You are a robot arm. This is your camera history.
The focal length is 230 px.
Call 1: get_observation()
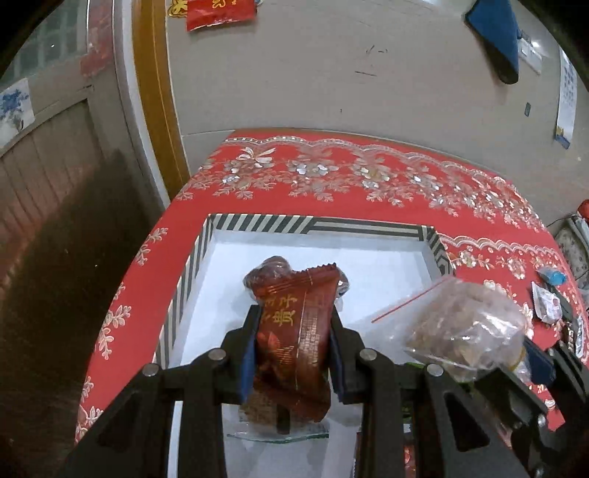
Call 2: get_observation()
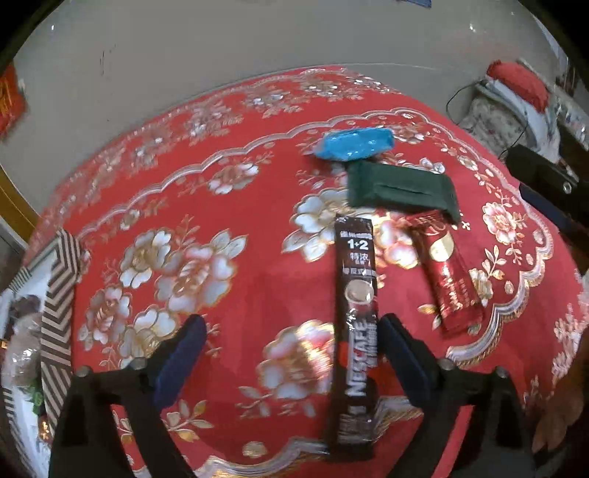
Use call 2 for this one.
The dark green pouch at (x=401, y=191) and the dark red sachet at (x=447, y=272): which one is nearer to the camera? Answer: The dark red sachet.
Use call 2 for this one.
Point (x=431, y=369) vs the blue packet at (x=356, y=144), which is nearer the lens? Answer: Point (x=431, y=369).
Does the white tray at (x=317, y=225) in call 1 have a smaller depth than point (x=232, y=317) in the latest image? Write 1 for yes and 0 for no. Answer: 0
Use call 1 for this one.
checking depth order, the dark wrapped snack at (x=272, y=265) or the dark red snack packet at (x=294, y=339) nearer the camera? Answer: The dark red snack packet.
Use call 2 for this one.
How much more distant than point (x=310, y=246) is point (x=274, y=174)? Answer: Approx. 4.4 centimeters.
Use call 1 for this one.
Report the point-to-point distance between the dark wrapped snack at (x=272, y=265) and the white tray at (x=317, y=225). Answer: Approx. 7.1 centimeters.
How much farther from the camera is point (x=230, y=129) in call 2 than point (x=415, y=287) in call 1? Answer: 6.4 centimeters.
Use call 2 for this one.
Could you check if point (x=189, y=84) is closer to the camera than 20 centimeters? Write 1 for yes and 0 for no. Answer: 0
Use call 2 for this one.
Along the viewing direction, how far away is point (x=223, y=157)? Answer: Approx. 21.8 centimeters.
